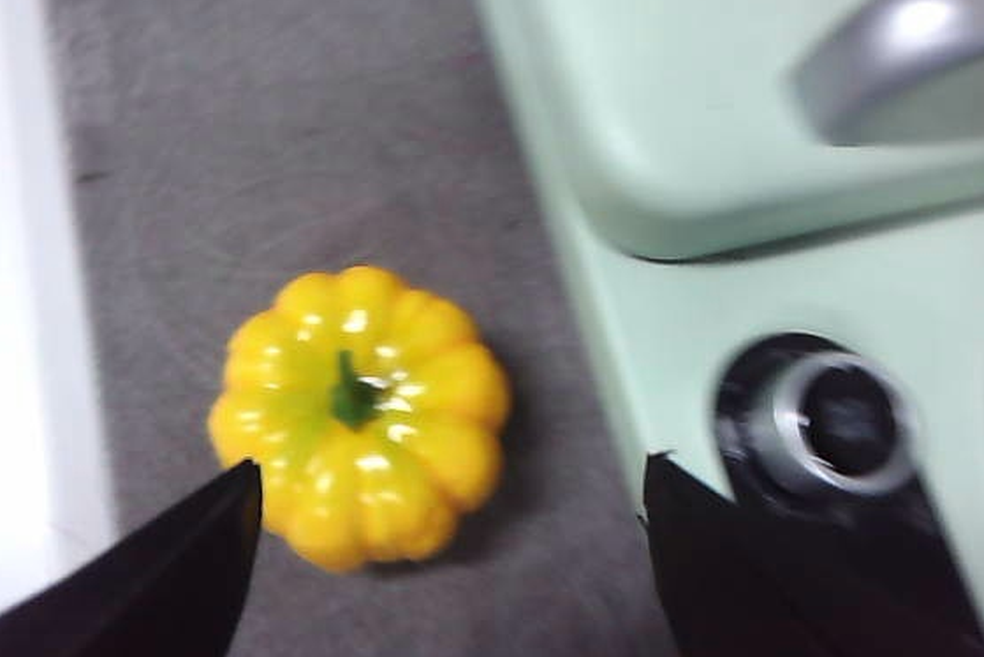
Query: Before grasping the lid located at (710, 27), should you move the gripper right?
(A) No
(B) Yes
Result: (B) Yes
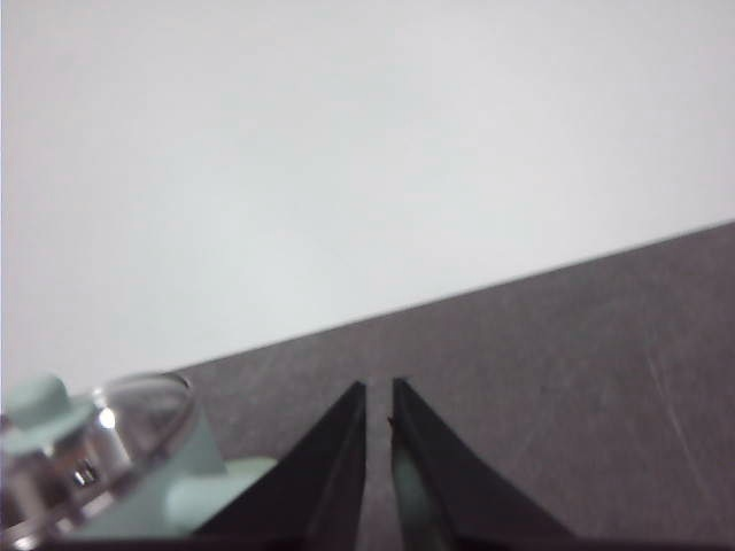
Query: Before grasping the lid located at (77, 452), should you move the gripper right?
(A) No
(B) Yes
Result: (A) No
